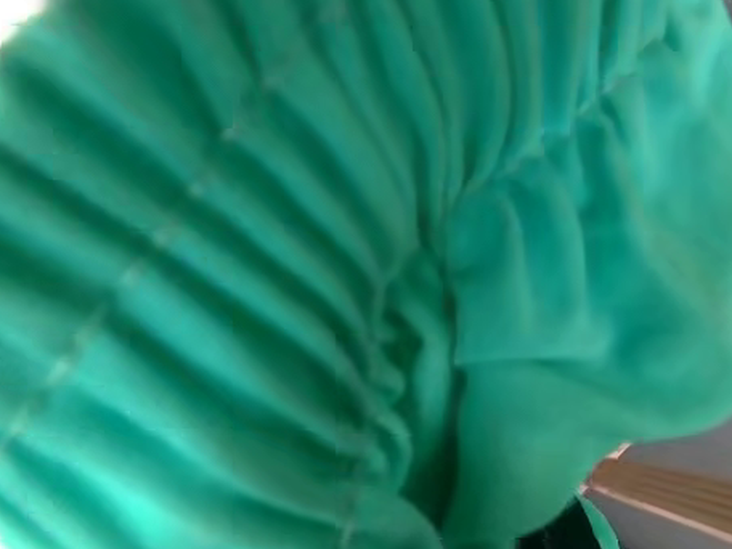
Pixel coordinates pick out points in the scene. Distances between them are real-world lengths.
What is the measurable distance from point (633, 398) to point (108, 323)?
6.1 cm

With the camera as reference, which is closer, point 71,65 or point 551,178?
point 71,65

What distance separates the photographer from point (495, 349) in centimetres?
7.2

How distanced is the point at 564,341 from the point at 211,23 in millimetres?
51

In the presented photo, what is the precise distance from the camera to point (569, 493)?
7.1cm

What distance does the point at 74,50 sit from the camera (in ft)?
0.183

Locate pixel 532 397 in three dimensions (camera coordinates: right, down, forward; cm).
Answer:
(1.9, 1.4, 7.4)

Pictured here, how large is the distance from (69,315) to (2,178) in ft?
0.046

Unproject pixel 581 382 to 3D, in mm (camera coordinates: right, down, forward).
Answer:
(25, 13, 76)

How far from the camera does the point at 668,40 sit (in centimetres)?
8.5

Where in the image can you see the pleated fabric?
(302,291)

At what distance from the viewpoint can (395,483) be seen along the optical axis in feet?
0.215

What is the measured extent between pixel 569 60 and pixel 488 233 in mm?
22

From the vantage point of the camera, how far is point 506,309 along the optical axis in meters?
0.073

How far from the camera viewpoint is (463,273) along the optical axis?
0.073 m

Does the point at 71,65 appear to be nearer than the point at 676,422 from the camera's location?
Yes

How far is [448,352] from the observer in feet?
0.234
